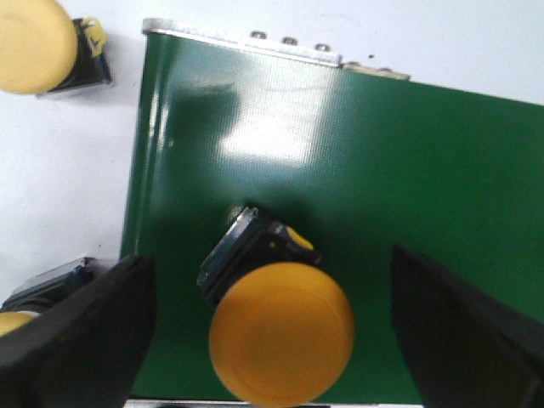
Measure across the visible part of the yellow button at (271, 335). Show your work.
Physical span ≈ 4.1 cm
Edges: (210, 335), (354, 335)
Span in pixels = 354 − 210 = 144 px
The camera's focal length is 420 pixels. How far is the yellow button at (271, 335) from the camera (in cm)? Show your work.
Depth = focal length × physical span / span in pixels = 420 × 4.1 / 144 = 12.0 cm
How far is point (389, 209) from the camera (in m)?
0.19
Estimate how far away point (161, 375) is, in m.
0.18
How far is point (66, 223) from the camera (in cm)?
23.4
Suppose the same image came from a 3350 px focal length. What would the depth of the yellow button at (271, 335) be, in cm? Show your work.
Depth = focal length × physical span / span in pixels = 3350 × 4.1 / 144 = 95.4 cm
